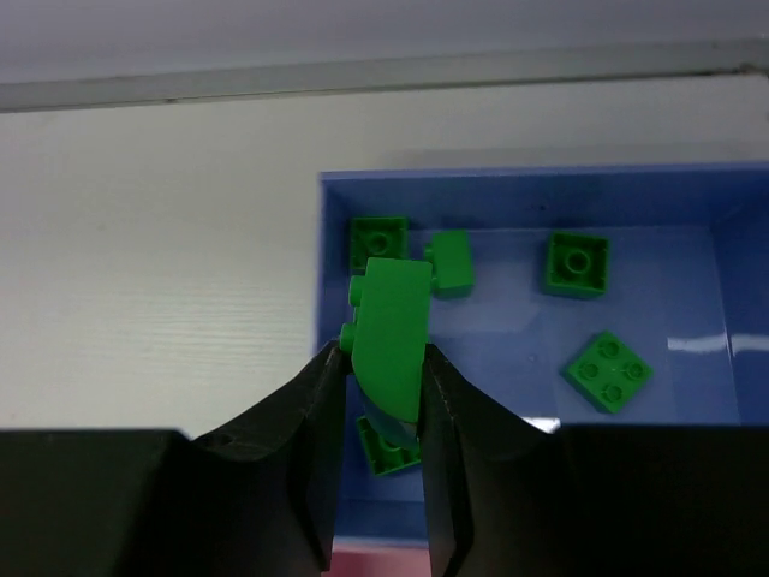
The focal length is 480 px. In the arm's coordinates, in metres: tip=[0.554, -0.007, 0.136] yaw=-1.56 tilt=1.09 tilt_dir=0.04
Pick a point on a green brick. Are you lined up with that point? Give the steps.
Green brick: pixel (607, 373)
Spot straight below the gripper: (380, 352)
Error right in the picture ≈ 0.110 m
Error up in the picture ≈ -0.002 m
Picture right, in the arm's axes = (cos(yaw), sin(yaw)) = (cos(-1.56), sin(-1.56)) = (0.011, -1.000)
Picture up, in the arm's axes = (-sin(yaw), cos(yaw)) = (1.000, 0.011)
Move = error right * picture right + error up * picture up = 0.110 * (0.011, -1.000) + (-0.002) * (1.000, 0.011) = (-0.001, -0.110) m
Goal = tip + move = (0.554, -0.007) + (-0.001, -0.110) = (0.553, -0.117) m
Distance to move = sqrt((-0.001)^2 + (-0.110)^2) = 0.110 m
Lined up (within 0.02 m)? 0.110 >= 0.02, so no
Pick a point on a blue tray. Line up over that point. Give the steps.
Blue tray: pixel (685, 299)
Spot straight below the gripper: (380, 352)
Error right in the picture ≈ 0.164 m
Error up in the picture ≈ 0.039 m
Picture right, in the arm's axes = (cos(yaw), sin(yaw)) = (cos(-1.56), sin(-1.56)) = (0.011, -1.000)
Picture up, in the arm's axes = (-sin(yaw), cos(yaw)) = (1.000, 0.011)
Move = error right * picture right + error up * picture up = 0.164 * (0.011, -1.000) + 0.039 * (1.000, 0.011) = (0.041, -0.164) m
Goal = tip + move = (0.554, -0.007) + (0.041, -0.164) = (0.595, -0.171) m
Distance to move = sqrt(0.041^2 + (-0.164)^2) = 0.169 m
Lined up before moving (within 0.02 m)? 0.169 >= 0.02, so no
